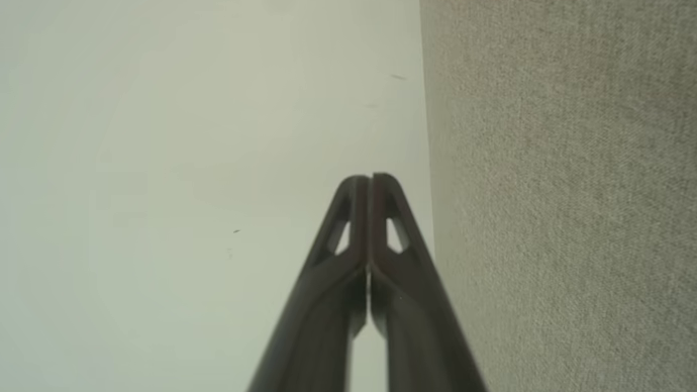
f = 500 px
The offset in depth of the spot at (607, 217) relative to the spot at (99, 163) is -17.0 in.
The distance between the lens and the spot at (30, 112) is 21.4 in.
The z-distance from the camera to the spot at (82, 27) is 19.6 in.
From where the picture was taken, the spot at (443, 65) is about 10.7 in away.
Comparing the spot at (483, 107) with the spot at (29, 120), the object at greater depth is the spot at (29, 120).
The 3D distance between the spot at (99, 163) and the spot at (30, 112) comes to 3.4 in.
